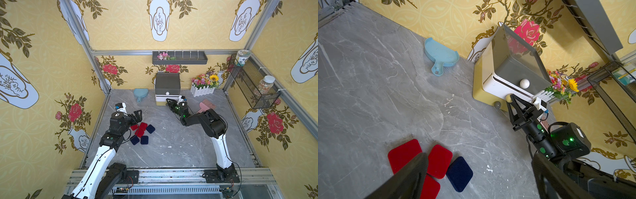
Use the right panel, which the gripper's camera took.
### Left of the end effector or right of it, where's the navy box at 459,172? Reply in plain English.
That's left.

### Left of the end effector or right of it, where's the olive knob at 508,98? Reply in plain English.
That's right.

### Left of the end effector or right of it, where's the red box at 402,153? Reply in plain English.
That's left.

